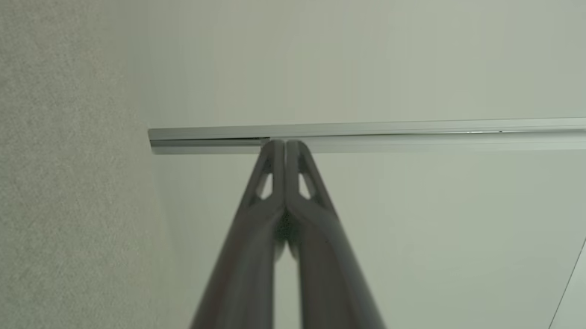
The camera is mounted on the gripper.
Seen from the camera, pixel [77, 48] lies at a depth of 0.25 m.
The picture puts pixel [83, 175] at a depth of 0.26 m.
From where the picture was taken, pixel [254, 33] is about 0.62 m away.
